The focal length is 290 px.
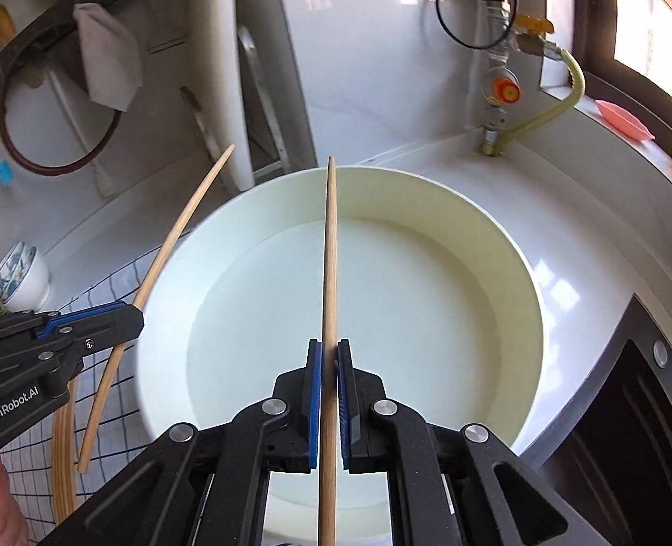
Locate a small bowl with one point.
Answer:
[30, 276]

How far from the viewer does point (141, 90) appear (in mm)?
291

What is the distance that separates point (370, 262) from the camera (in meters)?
0.25

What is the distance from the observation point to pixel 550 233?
0.27m

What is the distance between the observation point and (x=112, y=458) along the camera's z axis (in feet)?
0.57

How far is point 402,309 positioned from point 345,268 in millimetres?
60

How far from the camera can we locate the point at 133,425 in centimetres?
19.6

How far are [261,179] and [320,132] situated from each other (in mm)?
82

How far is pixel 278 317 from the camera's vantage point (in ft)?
0.74

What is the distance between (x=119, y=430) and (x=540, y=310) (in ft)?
1.18

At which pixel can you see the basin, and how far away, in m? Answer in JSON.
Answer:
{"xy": [530, 292], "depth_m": 0.156}

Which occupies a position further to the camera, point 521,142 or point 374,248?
point 521,142

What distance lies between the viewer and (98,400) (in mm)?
112

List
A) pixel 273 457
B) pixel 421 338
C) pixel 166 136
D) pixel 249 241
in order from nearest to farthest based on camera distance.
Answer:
pixel 273 457
pixel 421 338
pixel 249 241
pixel 166 136

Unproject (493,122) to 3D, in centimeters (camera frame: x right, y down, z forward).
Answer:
(20.7, -19.7, 30.6)

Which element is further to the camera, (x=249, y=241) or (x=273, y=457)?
(x=249, y=241)

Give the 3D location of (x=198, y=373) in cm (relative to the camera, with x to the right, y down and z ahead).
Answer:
(-10.9, 7.9, 20.4)

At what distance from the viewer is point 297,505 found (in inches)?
5.50

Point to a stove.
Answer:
(635, 411)

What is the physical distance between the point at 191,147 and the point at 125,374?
365 millimetres
